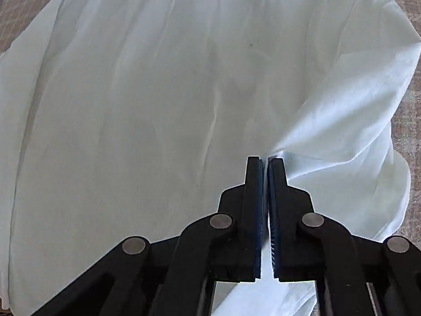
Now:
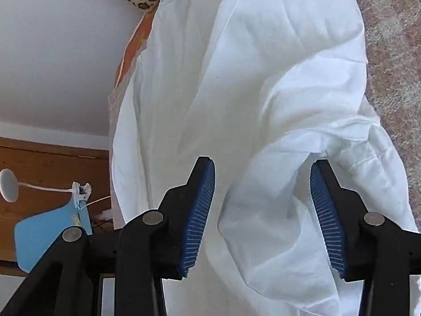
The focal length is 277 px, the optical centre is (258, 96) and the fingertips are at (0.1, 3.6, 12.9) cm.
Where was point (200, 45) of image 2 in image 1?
[170, 8]
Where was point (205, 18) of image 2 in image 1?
out of view
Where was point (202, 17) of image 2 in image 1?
out of view
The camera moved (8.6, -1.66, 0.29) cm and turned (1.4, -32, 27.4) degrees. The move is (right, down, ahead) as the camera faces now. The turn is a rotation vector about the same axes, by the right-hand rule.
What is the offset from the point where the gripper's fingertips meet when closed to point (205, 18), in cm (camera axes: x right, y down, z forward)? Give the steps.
Match in image 1: out of view, so can't triangulate
Estimated depth ≈ 26.5 cm
Right of the camera ≈ -5.4 cm
Down from the camera ≈ -7.7 cm
From the fingertips = (right, down, depth) - fingertips = (-5.4, -7.7, 26.5) - (0.1, 3.6, 12.9) = (-5.5, -11.3, 13.6) cm
Would the fingertips close on that exact spot? no
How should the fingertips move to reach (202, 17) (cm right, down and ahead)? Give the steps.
Match in image 1: out of view, so can't triangulate
Estimated depth ≈ 26.9 cm
Right of the camera ≈ -5.7 cm
Down from the camera ≈ -8.0 cm
From the fingertips = (right, down, depth) - fingertips = (-5.7, -8.0, 26.9) - (0.1, 3.6, 12.9) = (-5.8, -11.6, 14.0) cm
Would the fingertips close on that exact spot? no
